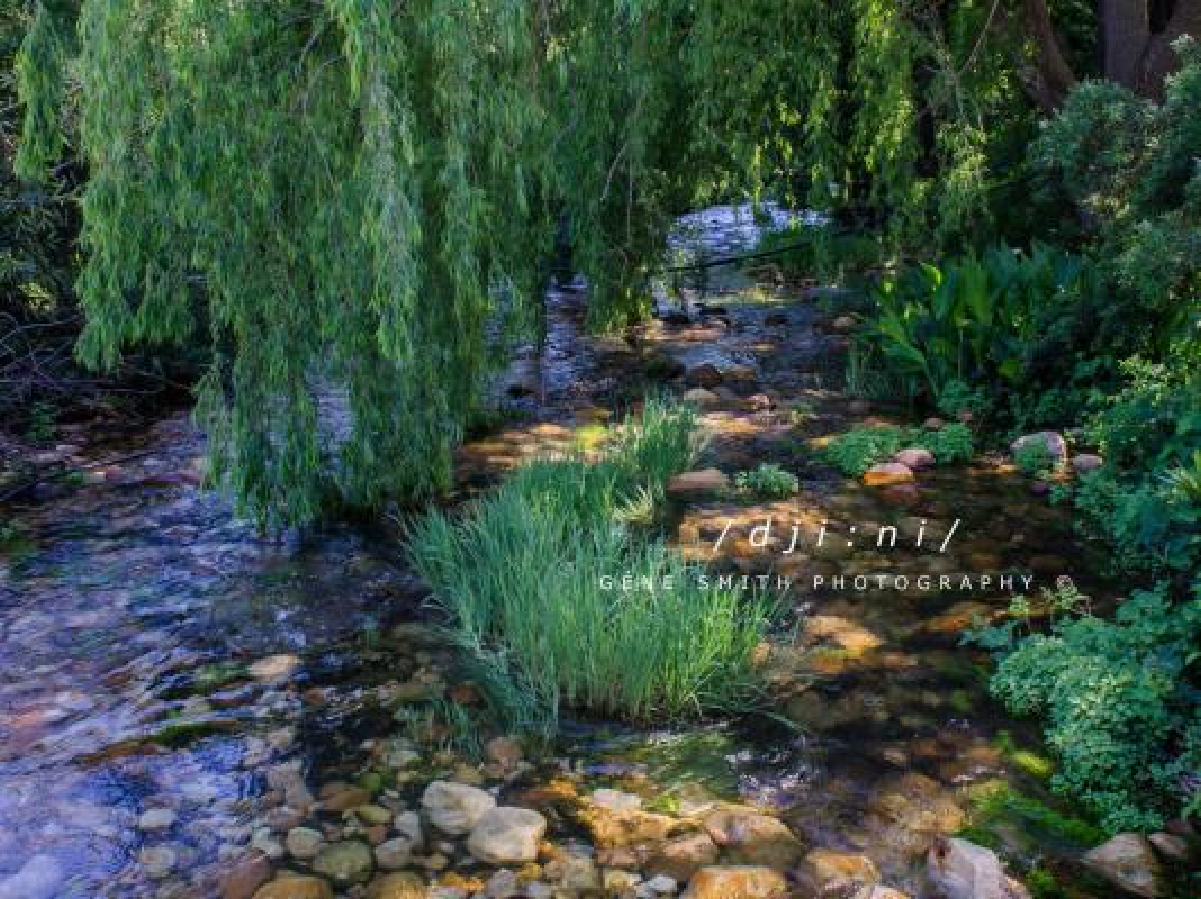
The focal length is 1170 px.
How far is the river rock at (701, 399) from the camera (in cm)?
832.8
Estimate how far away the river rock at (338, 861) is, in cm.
345.1
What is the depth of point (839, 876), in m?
3.37
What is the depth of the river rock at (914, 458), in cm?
677.7
